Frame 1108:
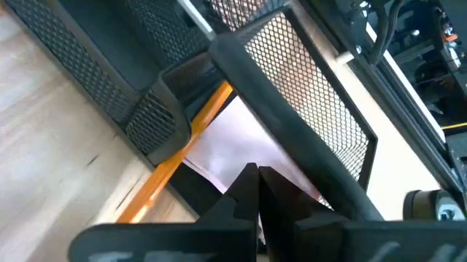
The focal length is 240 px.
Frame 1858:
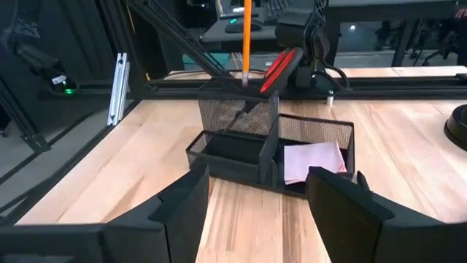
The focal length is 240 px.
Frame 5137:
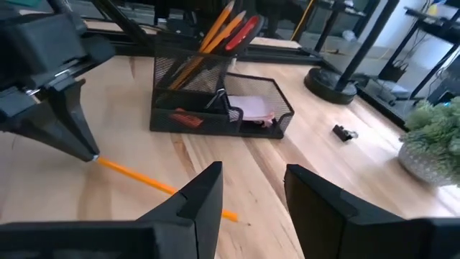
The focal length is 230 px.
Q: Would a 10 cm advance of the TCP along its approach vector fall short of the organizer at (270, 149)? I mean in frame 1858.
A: Yes.
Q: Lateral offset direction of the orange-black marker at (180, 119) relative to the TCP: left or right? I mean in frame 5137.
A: left
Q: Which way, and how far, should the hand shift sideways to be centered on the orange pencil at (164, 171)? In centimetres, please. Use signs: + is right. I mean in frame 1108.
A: -4.1
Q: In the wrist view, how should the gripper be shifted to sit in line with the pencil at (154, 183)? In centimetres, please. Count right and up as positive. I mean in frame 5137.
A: [-9.7, -8.7]
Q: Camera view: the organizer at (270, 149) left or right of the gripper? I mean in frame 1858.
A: right
